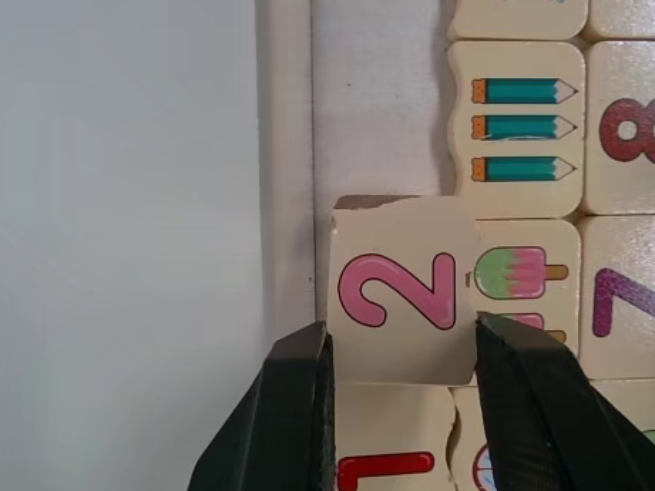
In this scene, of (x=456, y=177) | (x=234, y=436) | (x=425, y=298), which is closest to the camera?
(x=234, y=436)

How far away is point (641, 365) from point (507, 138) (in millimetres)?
58

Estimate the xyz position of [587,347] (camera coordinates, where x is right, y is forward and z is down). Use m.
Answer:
(0.056, 0.117, 0.022)

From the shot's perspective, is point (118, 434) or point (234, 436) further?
point (118, 434)

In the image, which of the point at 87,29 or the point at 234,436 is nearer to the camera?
the point at 234,436

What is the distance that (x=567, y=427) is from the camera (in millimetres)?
66

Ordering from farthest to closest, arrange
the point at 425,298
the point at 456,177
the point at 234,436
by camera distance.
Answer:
the point at 456,177 → the point at 425,298 → the point at 234,436

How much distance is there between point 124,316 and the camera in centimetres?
11.8

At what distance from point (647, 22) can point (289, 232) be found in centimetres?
8.5

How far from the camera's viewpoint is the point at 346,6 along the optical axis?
0.11 m

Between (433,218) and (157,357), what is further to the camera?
(157,357)

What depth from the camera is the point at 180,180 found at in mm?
117

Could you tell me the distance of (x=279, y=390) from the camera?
0.07 meters

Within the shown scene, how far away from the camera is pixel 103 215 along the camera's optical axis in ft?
0.38

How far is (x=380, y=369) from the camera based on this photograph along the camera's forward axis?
0.310 ft

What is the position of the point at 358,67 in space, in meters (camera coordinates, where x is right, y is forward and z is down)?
(0.006, 0.115, -0.036)

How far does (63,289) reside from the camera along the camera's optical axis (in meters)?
0.12

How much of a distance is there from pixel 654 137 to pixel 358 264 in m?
0.07

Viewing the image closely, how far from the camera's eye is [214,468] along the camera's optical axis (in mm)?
66

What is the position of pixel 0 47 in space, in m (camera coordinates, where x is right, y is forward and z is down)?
(-0.064, 0.114, -0.039)

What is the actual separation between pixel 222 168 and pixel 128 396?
0.05m

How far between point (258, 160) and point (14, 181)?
0.05 meters

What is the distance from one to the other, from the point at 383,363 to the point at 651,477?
0.145 feet
